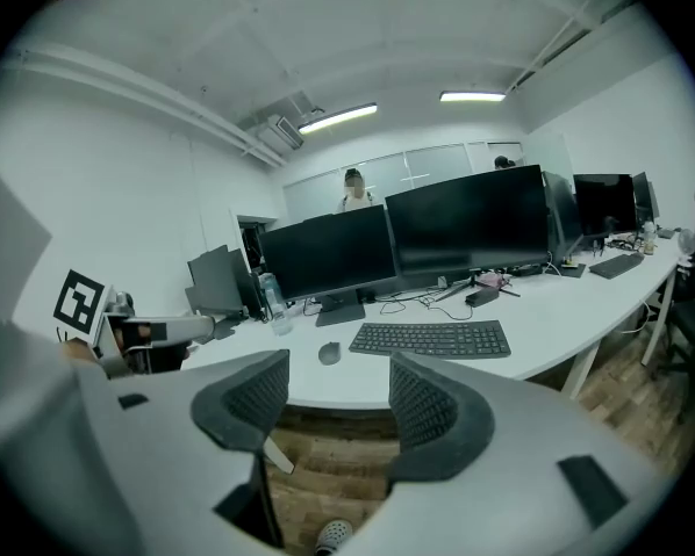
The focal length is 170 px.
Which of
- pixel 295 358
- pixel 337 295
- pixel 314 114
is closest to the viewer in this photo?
pixel 295 358

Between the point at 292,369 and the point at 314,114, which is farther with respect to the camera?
the point at 314,114

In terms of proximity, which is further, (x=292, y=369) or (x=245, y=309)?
(x=245, y=309)

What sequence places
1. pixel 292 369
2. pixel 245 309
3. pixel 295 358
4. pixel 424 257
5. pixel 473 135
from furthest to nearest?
pixel 473 135 > pixel 245 309 > pixel 424 257 > pixel 295 358 > pixel 292 369

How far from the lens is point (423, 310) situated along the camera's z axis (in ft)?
2.090

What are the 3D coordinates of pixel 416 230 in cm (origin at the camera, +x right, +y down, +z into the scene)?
(28.1, -19.1, 67.1)

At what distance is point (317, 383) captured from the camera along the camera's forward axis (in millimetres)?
401

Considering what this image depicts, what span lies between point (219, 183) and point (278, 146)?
4.705 ft

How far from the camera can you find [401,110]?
234.5 cm

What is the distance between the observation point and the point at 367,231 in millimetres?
686

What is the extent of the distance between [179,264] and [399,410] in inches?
81.43

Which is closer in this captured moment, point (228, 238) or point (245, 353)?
point (245, 353)

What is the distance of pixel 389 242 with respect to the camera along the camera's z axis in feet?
2.289

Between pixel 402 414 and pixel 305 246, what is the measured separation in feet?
2.223

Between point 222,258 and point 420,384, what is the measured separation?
914 mm

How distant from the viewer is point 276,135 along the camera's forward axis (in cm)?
223.2

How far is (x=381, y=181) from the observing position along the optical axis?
9.150ft

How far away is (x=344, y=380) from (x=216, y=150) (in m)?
3.094

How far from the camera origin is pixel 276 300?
2.165 ft

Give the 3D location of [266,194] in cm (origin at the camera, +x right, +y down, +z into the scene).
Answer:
(-152.4, -157.5, 292.1)

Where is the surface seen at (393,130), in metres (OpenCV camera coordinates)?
(0.840, -2.615, 2.495)

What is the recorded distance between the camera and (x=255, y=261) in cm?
282.1

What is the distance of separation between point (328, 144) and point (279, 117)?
1040 mm
